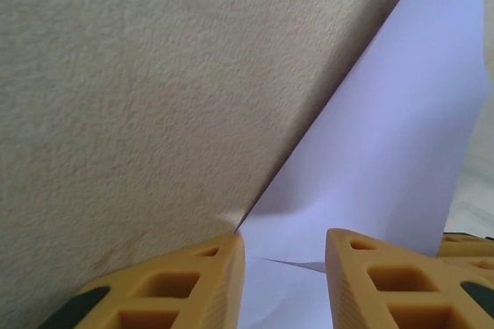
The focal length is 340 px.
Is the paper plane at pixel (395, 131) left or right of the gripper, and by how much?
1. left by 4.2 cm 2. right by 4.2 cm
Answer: 2.
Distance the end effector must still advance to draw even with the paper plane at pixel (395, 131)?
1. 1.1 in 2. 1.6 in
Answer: 2.
